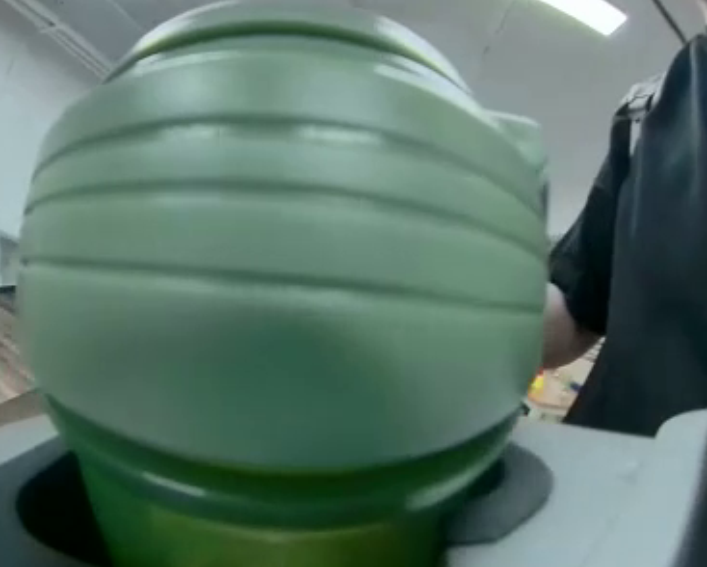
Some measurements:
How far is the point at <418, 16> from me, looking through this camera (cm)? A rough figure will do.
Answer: About 228 centimeters.
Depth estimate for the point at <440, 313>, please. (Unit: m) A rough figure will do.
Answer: About 0.10 meters.
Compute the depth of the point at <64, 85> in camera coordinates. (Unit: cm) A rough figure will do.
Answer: About 173 centimeters.
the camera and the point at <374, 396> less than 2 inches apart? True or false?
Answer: False.
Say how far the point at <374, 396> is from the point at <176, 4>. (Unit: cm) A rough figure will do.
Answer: About 417 centimeters.
